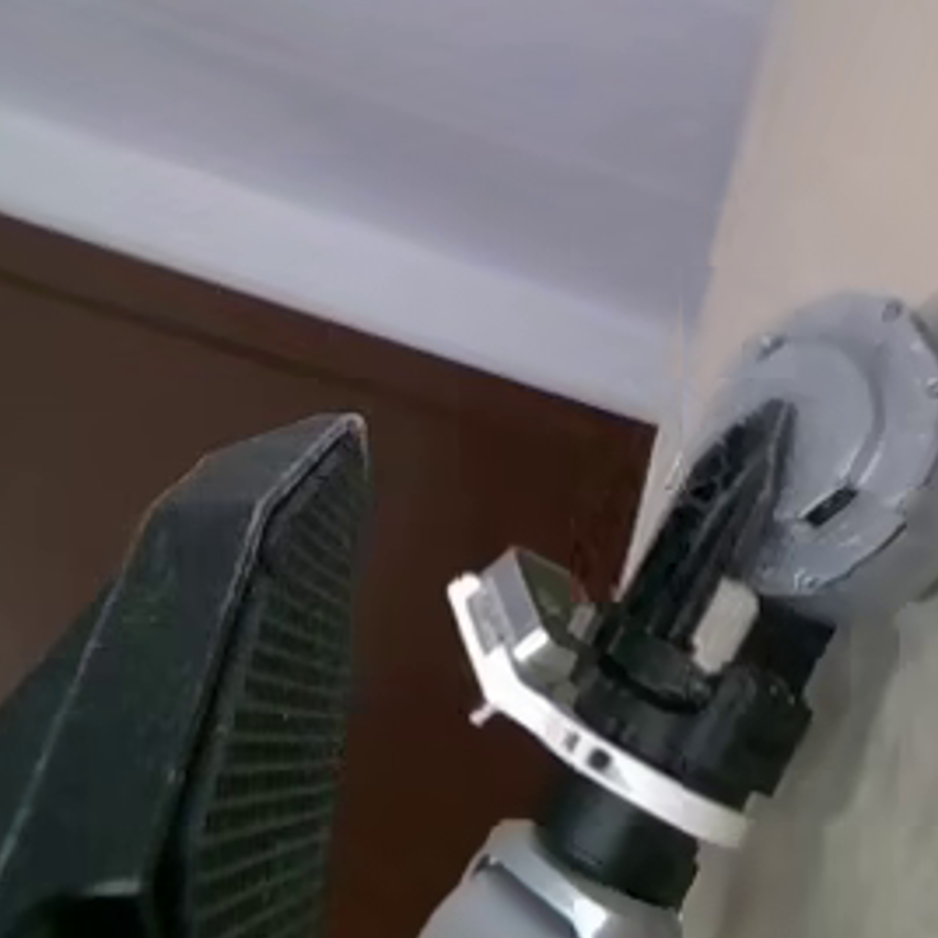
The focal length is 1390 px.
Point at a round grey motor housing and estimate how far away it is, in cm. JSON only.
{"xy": [887, 498], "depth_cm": 33.6}
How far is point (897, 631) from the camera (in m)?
0.365
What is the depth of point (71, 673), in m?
0.068
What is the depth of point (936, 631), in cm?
34.3
